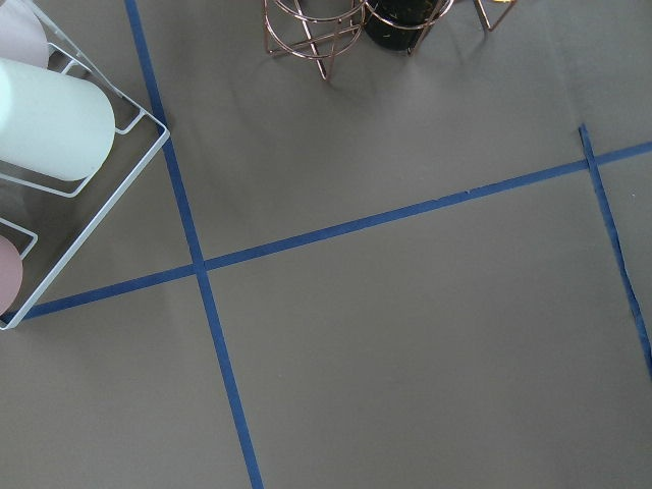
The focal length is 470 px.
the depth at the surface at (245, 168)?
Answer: 44.4 cm.
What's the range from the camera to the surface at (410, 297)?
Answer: 45.1 cm.
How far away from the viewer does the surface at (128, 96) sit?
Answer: 43.8 cm.
